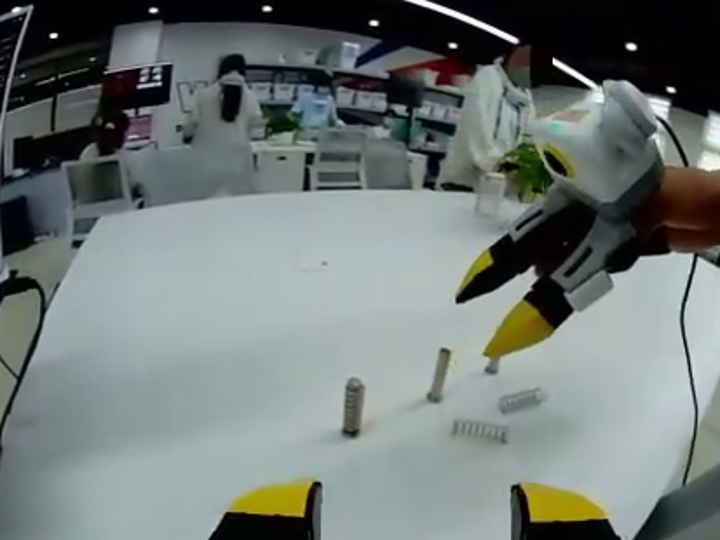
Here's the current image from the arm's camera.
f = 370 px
Are the camera and the bare metal pin at (x=440, y=375) less than 40 centimeters apart?

yes

Work out how far the spot at (x=379, y=140) is from the camera's viewpoint. Answer in cm.

In camera coordinates, the spot at (x=379, y=140) has a depth of 278.3 centimeters.

Tell me the depth offset from the spot at (x=487, y=450) to the spot at (x=222, y=164). Answer in cm.

The front-to-back separation from the spot at (x=487, y=450) back to the spot at (x=222, y=164) is 103.6 centimeters.

Now determine: the spot at (x=546, y=408) or the spot at (x=550, y=277), which is farther from the camera?

Depth comparison of the spot at (x=546, y=408) and the spot at (x=550, y=277): the farther is the spot at (x=546, y=408).

What distance separates the spot at (x=576, y=410) from the camera (cm)?

The picture puts the spot at (x=576, y=410) at a depth of 32.6 centimeters.

